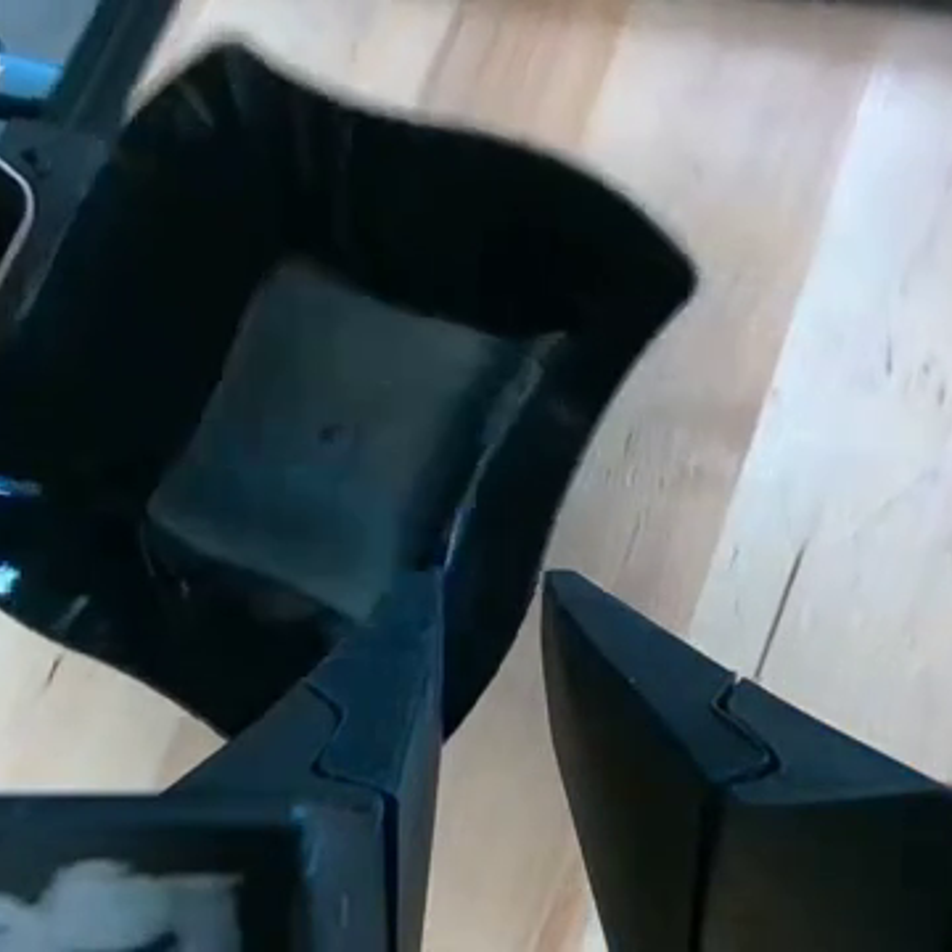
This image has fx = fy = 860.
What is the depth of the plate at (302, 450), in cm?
14.2
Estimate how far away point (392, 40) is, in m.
0.170
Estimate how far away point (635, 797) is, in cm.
7.4
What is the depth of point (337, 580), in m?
0.143
